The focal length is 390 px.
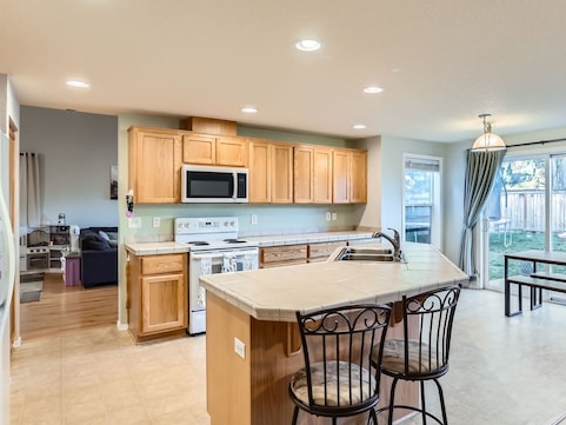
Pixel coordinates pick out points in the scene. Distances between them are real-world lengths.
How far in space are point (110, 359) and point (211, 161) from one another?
2.20 meters

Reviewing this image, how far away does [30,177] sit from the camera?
7880mm

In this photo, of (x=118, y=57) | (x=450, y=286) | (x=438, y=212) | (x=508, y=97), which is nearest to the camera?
(x=450, y=286)

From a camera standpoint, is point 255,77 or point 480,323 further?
point 480,323

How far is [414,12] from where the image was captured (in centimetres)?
187

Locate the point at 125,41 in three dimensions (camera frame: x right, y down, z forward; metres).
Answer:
(-0.93, -1.02, 2.35)

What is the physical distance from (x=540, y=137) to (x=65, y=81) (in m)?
5.53

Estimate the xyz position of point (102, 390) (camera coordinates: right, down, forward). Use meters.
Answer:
(-1.33, 1.31, 3.01)

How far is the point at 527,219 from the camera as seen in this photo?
539cm

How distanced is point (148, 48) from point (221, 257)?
228cm

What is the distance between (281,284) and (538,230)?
4.75m

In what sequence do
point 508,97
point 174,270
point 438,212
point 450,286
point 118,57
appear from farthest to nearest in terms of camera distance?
point 438,212
point 174,270
point 508,97
point 118,57
point 450,286

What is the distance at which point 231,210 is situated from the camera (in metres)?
5.02

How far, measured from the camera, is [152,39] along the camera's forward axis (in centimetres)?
231

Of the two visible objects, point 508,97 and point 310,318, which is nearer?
point 310,318

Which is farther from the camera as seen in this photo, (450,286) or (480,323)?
(480,323)

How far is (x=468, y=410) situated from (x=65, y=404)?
274cm

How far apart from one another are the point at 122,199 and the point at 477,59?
368 cm

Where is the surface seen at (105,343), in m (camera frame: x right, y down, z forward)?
(-1.74, 1.28, 3.99)

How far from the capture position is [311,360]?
212 cm

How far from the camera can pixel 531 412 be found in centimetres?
248

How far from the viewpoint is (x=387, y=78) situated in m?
2.92

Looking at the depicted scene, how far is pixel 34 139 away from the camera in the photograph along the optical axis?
8.04 metres
